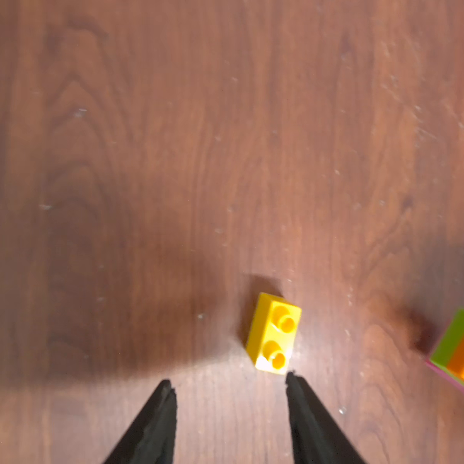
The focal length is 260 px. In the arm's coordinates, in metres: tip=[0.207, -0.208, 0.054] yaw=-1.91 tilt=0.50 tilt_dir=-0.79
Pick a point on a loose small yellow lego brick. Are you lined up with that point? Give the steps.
Loose small yellow lego brick: at (273, 333)
Going straight down, the gripper lands at: (216, 340)
Offset right in the image ≈ 0.025 m
Offset up in the image ≈ 0.008 m
Image right, in the arm's axes = (cos(yaw), sin(yaw)) = (cos(-1.91), sin(-1.91)) = (-0.333, -0.943)
Image up, in the arm's axes = (-sin(yaw), cos(yaw)) = (0.943, -0.333)
Move = offset right × image right + offset up × image up = 0.025 × (-0.333, -0.943) + 0.008 × (0.943, -0.333) = (-0.001, -0.026) m
New position = tip + move = (0.207, -0.208) + (-0.001, -0.026) = (0.206, -0.234) m
Length of the move = √((-0.001)² + (-0.026)²) = 0.026 m
Lined up (within 0.02 m)? 0.026 ≥ 0.02, so no
